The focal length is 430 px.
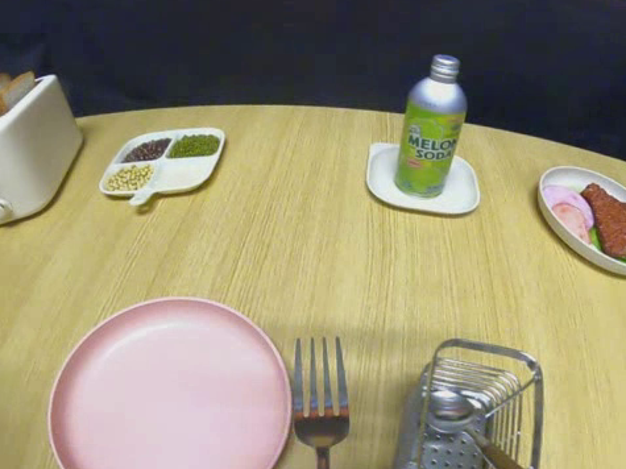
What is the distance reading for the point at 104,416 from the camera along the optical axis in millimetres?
293

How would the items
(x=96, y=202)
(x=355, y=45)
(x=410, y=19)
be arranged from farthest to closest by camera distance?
(x=355, y=45), (x=410, y=19), (x=96, y=202)

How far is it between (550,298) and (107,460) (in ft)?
1.436

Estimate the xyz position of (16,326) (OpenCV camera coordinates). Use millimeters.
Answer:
(-317, 89, 372)

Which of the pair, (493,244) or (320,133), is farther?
(320,133)

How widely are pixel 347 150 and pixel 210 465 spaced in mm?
466

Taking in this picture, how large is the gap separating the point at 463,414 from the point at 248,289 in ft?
0.755

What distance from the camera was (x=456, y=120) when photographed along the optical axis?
0.404 meters

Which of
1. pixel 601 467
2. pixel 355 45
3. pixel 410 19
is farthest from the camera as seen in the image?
pixel 355 45

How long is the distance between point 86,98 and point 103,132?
28.2 cm

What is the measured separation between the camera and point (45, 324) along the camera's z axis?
0.373 meters

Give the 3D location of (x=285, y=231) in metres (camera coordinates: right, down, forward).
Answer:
(-0.029, -0.005, 0.459)

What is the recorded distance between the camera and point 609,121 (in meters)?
0.636

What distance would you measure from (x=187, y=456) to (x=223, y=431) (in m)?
0.036

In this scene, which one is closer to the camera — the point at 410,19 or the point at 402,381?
the point at 402,381

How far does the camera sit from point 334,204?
0.490 metres

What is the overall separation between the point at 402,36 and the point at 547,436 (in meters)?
0.664

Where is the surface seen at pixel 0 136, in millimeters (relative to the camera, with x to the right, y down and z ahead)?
(-362, -163, 403)

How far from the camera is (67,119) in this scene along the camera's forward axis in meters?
0.564

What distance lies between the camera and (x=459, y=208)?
47.4cm

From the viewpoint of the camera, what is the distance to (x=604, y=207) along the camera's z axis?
45.6cm

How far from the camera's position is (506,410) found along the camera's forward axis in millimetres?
267

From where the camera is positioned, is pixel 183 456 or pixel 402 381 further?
pixel 402 381
